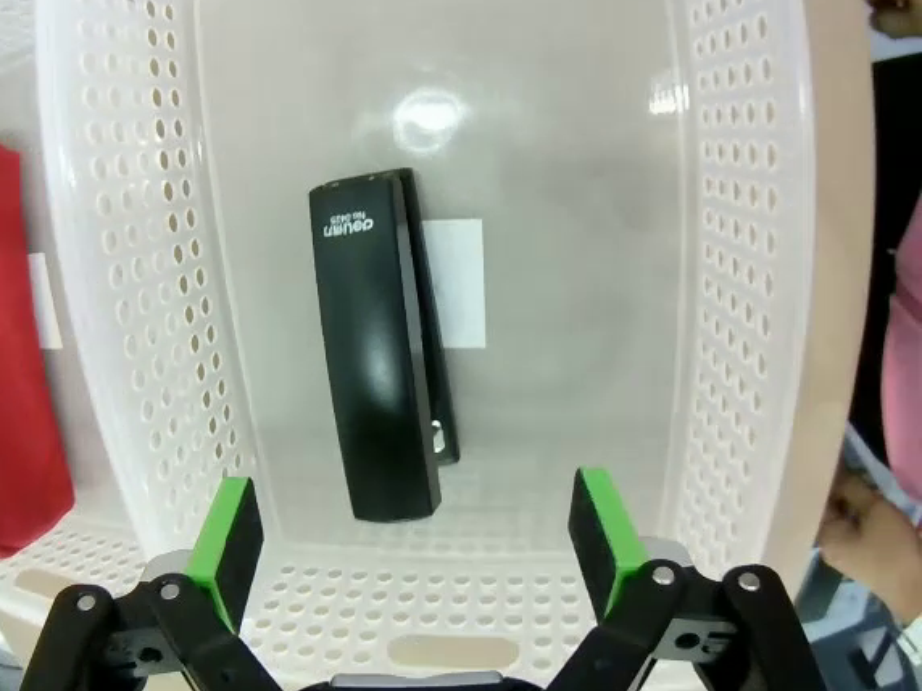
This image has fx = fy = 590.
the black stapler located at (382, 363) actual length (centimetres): 11.1
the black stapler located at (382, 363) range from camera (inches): 7.0
